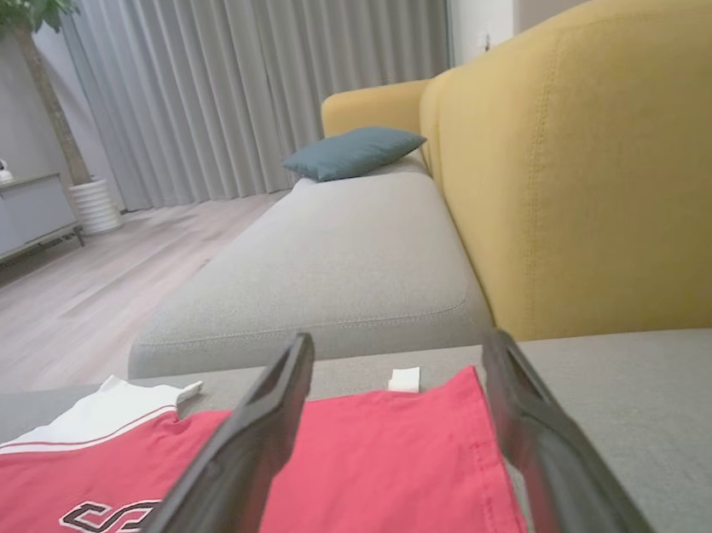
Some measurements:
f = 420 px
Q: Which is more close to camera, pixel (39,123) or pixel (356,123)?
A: For pixel (39,123) versus pixel (356,123), closer to the camera is pixel (356,123).
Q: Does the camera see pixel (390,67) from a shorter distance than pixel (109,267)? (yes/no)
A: no
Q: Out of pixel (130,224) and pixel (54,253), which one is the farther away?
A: Comparing pixel (130,224) with pixel (54,253), the object at greater depth is pixel (130,224).
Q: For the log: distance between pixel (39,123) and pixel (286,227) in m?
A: Going straight from pixel (39,123) to pixel (286,227) covers 3.16 m.
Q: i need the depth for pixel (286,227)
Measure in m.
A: The picture puts pixel (286,227) at a depth of 1.01 m.
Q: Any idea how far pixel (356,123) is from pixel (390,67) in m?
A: Measured point to point, pixel (356,123) and pixel (390,67) are 0.99 m apart.
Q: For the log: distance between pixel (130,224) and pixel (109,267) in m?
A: The direct distance between pixel (130,224) and pixel (109,267) works out to 1.27 m.
